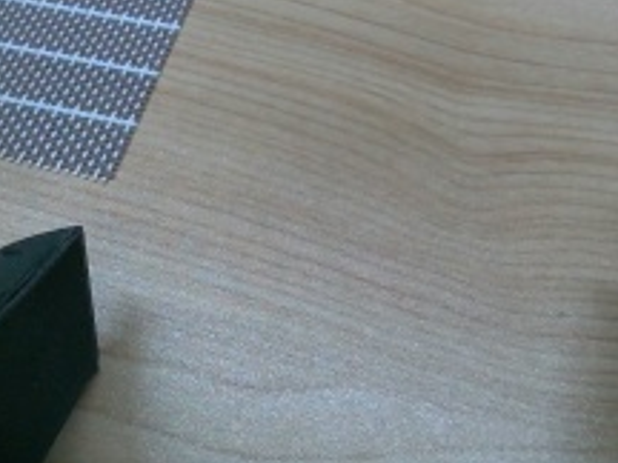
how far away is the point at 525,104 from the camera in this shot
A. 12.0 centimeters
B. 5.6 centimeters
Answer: A.
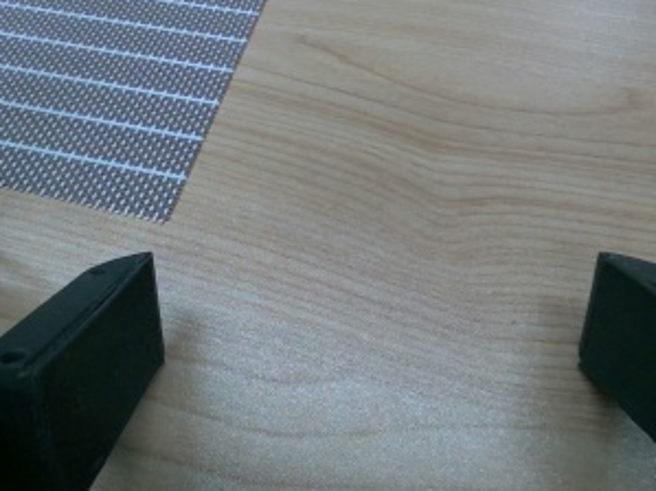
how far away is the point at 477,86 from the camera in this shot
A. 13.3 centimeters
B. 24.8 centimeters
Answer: A.
